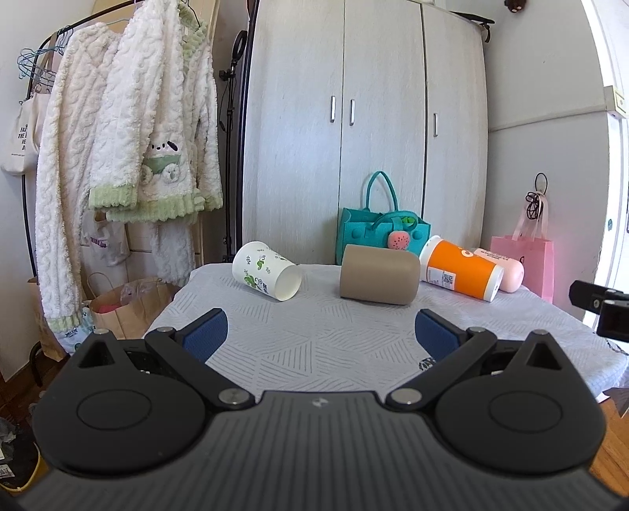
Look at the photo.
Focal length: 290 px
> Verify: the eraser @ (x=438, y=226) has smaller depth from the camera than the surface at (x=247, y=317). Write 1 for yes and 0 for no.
Can't see any eraser
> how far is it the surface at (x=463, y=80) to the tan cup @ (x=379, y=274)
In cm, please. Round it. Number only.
115
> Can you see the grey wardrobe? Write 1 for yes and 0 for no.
1
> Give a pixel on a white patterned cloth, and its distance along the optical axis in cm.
(x=314, y=346), 28 cm
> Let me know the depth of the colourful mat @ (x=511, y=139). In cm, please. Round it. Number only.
Colourful mat not found
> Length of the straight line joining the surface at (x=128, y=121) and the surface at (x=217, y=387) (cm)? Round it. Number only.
63
